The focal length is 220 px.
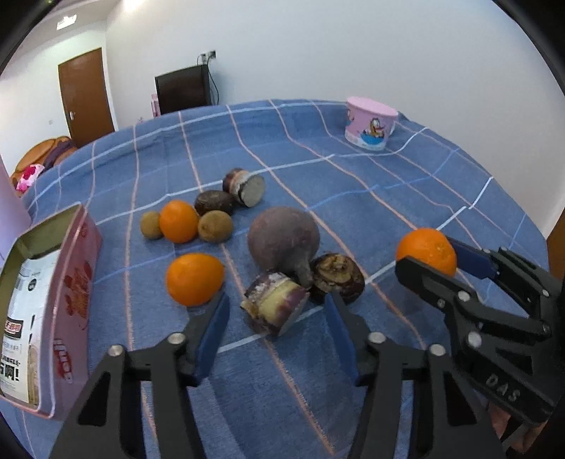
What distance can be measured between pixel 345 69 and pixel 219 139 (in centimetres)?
92.9

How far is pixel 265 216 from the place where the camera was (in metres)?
0.14

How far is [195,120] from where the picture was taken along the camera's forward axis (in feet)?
1.03

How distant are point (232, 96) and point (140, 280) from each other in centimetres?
157.2

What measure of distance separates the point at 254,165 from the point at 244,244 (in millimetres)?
144

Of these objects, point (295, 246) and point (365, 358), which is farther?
point (295, 246)

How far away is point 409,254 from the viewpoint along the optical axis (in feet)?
0.37

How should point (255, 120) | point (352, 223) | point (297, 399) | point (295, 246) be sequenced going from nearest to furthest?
point (297, 399), point (295, 246), point (352, 223), point (255, 120)

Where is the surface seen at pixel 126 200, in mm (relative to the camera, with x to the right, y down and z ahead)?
(-192, -52, 225)

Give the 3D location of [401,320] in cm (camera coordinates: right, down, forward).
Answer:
(8.8, 5.5, 12.7)

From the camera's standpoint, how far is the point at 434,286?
3.52 inches

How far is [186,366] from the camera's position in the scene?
0.06 meters

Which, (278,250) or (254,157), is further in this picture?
(254,157)

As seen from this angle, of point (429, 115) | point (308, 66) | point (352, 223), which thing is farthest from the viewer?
point (308, 66)

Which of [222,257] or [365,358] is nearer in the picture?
[365,358]

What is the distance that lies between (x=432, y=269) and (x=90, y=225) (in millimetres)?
281

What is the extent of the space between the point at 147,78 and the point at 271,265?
2821 mm

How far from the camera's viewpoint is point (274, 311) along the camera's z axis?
4.31 inches

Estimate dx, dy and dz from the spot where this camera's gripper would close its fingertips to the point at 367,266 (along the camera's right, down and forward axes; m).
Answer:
(0.073, -0.015, 0.030)

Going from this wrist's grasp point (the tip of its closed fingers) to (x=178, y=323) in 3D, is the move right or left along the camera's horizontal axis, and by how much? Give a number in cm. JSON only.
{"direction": "left", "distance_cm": 6.4}

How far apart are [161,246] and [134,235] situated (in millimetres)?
42

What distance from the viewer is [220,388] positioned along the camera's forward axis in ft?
0.32

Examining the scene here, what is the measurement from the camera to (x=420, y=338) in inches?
4.54

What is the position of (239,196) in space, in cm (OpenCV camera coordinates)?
(-3.4, -4.2, 19.8)

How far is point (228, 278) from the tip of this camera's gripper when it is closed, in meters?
0.04

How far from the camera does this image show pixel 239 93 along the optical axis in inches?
48.40

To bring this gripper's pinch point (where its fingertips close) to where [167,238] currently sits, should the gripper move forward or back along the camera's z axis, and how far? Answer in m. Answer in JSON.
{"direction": "forward", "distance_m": 0.039}
